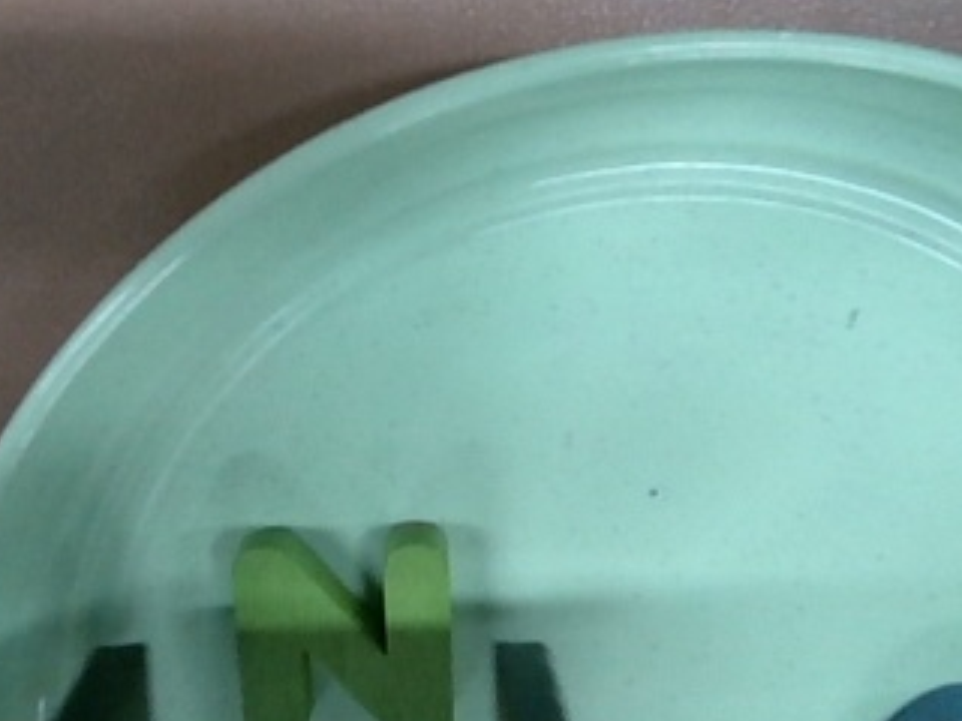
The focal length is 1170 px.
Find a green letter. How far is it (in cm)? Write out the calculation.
Position in the image: (392, 656)
Edge pixels: (239, 643), (450, 637)
Apparent span = √((450 - 239)² + (643 - 637)²) = 211 px
Real span ≈ 2.9 cm
Distance from the camera = focal length × real span / apparent span = 1170 × 2.9 / 211 = 16.1 cm
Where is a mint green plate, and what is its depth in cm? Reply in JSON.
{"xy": [819, 380], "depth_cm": 15.7}
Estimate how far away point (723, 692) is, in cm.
16.7
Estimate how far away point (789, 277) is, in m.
0.154
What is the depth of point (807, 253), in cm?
15.3
